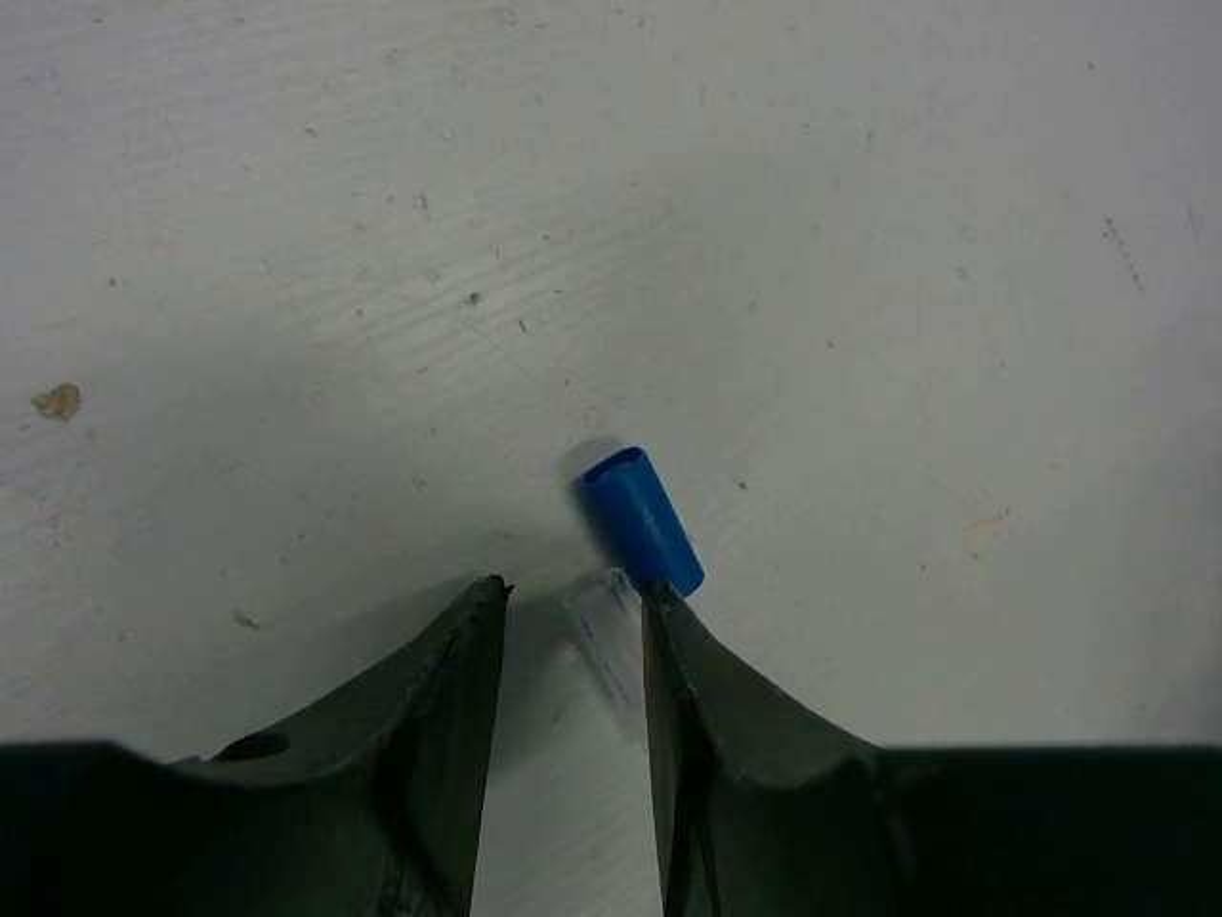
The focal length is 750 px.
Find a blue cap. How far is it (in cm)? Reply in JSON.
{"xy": [625, 491], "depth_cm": 15.0}
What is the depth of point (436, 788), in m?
0.08
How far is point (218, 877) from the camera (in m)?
0.04
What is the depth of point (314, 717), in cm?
7.9
